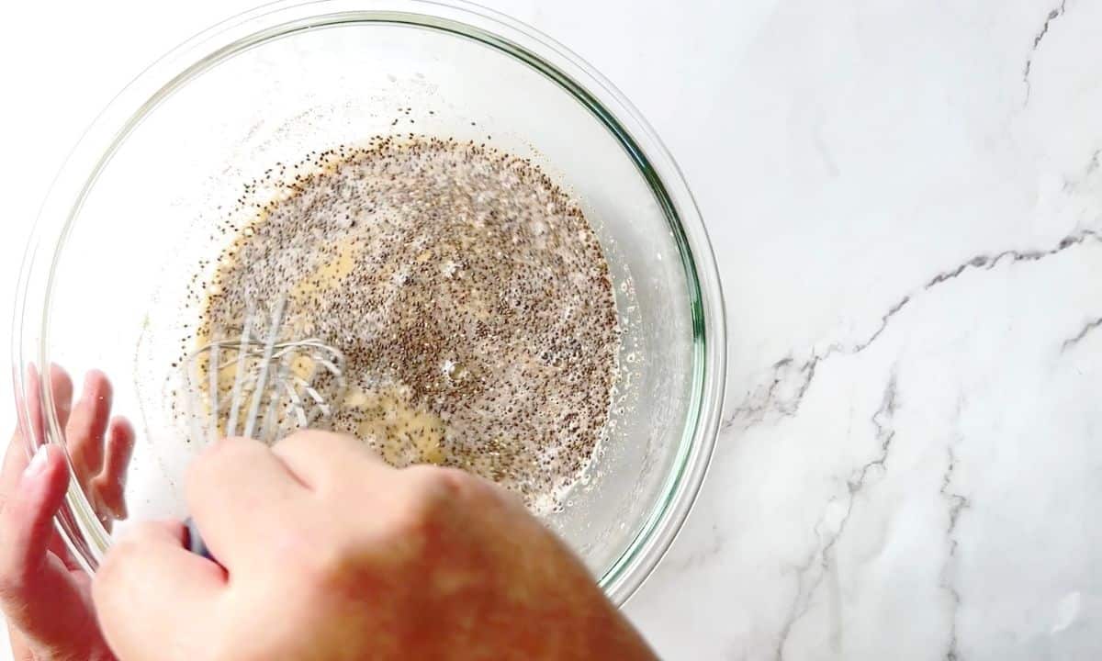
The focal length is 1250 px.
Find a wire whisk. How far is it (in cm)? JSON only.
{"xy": [264, 381], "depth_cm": 45.5}
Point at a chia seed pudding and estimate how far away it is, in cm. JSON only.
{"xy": [437, 304], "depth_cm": 44.7}
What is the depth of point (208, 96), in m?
0.441
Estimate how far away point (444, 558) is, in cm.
28.1
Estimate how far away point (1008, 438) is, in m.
0.461
